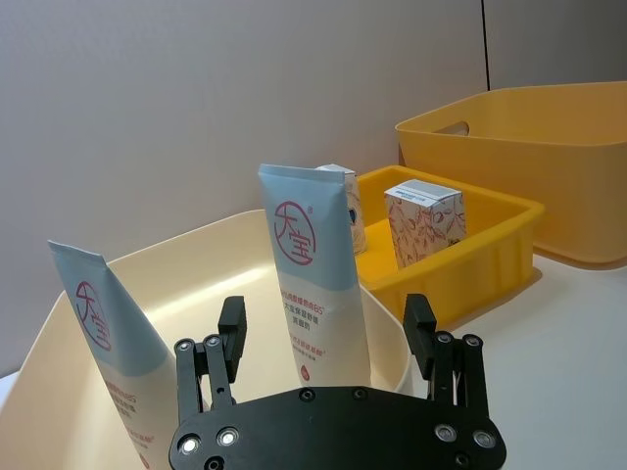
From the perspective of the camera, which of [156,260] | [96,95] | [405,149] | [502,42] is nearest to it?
[96,95]

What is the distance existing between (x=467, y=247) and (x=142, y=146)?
1.136 ft

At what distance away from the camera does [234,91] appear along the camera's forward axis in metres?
0.439

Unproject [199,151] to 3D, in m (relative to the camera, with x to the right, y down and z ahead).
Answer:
(-0.131, -0.099, 0.444)

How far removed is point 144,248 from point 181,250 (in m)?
0.042

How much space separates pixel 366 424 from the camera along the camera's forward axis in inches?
4.54

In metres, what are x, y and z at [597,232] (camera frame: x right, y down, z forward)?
(0.243, -0.003, 0.326)

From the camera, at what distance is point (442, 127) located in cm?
55.1

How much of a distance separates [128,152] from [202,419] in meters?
0.371

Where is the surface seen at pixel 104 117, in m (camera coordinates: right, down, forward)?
(-0.216, -0.124, 0.396)

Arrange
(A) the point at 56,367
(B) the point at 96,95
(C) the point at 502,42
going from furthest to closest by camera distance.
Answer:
(C) the point at 502,42, (B) the point at 96,95, (A) the point at 56,367

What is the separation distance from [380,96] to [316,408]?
469 millimetres

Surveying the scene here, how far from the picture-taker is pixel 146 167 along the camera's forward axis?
0.428 m

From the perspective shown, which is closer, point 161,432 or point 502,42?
point 161,432

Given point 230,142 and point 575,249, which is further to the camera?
point 230,142

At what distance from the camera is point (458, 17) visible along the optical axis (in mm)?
520

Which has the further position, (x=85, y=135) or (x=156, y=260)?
(x=156, y=260)

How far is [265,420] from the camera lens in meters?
0.117

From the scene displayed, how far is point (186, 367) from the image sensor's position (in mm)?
148

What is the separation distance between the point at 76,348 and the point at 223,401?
0.304 meters

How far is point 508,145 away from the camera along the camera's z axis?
353 mm

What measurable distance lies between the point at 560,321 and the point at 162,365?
29.6cm

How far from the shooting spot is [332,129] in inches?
19.69
